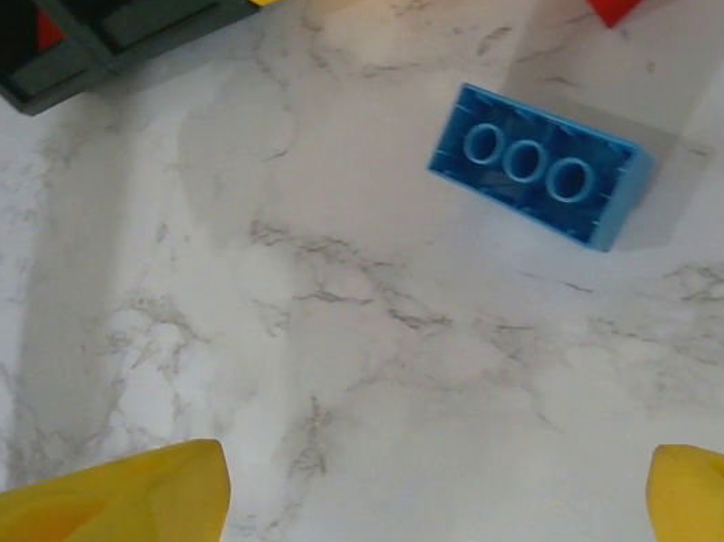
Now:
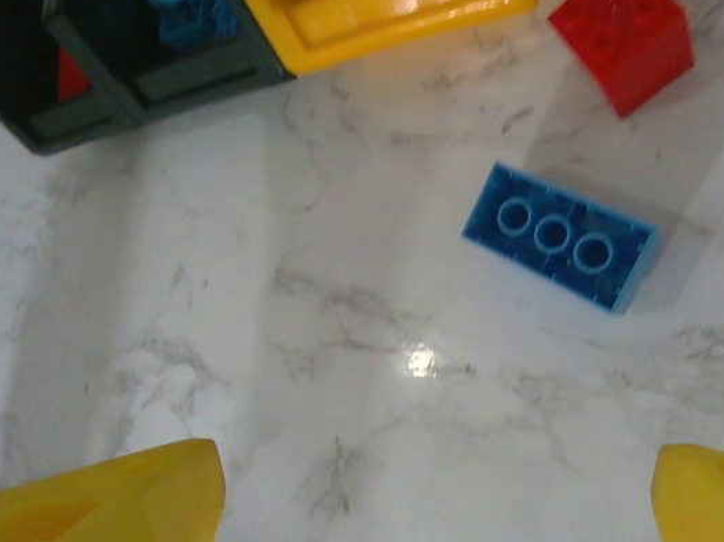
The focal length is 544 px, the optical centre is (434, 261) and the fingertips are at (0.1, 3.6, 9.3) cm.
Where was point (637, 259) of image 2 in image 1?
[618, 184]
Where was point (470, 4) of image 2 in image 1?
out of view
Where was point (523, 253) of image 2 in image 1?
[493, 186]
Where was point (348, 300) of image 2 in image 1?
[322, 249]
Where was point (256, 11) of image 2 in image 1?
out of view
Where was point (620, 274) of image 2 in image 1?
[601, 204]
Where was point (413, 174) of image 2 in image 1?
[385, 109]
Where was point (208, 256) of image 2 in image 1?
[188, 210]
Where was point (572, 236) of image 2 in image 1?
[547, 163]
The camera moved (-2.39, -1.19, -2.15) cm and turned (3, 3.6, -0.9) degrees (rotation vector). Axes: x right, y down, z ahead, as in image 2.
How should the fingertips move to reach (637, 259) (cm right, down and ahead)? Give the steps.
Same point in image 1: (618, 184)
Lens distortion: small
Without the rotation = (618, 184) rotated by (-3, -3.6, 0.9) degrees = (581, 217)
Parallax in x = 581 - 637 = -56 px
Pixels from centre = 581 - 434 = 147 px
Depth = (focal length * move right - pixels from centre * move ahead) / parallax = (544 * (-2.39) - 147 * (-2.15)) / (-56) = (-1300.16 - (-316.05)) / (-56) = -984.11 / (-56) = 17.6 cm
Right of the camera = (x - centre x) * depth / focal length = (637 - 434) * 17.6 / 544 = 6.6 cm
Down from the camera = (y - centre y) * depth / focal length = (259 - 261) * 17.6 / 544 = -0.1 cm
From the fingertips = (right, down, depth) - fingertips = (6.6, -0.1, 17.6) - (0.1, 3.6, 9.3) = (6.5, -3.7, 8.3) cm
Between the fingers? no
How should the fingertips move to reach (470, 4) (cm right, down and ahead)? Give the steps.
Same point in image 1: out of view, so can't triangulate
Depth by eye ~ 20.4 cm
Right of the camera = (x - centre x) * depth / focal length = (470 - 434) * 20.4 / 544 = 1.3 cm
Down from the camera = (y - centre y) * depth / focal length = (4 - 261) * 20.4 / 544 = -9.6 cm
From the fingertips = (right, down, depth) - fingertips = (1.3, -9.6, 20.4) - (0.1, 3.6, 9.3) = (1.2, -13.2, 11.1) cm
Between the fingers? no
